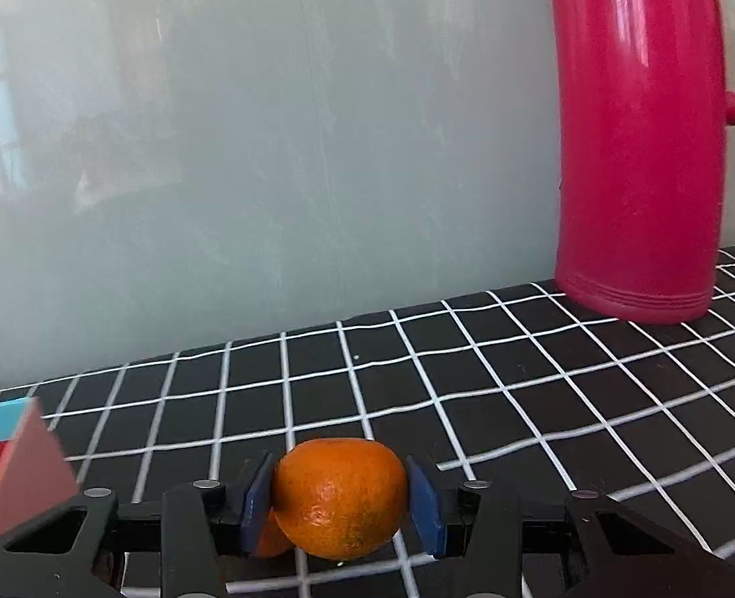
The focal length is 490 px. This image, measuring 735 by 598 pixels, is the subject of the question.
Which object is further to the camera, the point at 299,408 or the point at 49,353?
the point at 49,353

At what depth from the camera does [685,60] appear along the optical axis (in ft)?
0.796

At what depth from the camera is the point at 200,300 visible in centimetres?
36.6

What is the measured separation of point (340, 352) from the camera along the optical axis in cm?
31.6

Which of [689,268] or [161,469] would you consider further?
[689,268]

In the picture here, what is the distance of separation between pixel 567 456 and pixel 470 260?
8.40 inches

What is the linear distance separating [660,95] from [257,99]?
0.270 m

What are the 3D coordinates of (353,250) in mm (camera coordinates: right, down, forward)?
(-11, -37, 376)

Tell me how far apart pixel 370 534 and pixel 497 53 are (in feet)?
1.141

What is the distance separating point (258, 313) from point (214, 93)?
17.0 cm

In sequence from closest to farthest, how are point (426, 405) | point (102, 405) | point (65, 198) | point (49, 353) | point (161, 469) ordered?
point (161, 469) → point (426, 405) → point (102, 405) → point (65, 198) → point (49, 353)

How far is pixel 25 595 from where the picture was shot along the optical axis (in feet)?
0.158

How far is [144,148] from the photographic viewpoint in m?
0.317

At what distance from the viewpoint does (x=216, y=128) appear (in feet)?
1.061

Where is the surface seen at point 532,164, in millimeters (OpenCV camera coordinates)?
(133, -110, 377)

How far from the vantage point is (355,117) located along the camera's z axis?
340 mm

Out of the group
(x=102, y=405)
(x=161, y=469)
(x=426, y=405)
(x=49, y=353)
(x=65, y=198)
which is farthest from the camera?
(x=49, y=353)

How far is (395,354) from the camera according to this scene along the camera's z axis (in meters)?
0.306

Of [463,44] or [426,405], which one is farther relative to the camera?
[463,44]

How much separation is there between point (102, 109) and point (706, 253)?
44.2 cm

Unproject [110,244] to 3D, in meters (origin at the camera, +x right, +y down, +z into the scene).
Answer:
(-0.192, -0.045, 0.336)

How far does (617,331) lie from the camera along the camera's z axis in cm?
30.4

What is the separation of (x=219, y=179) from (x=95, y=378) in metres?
0.170
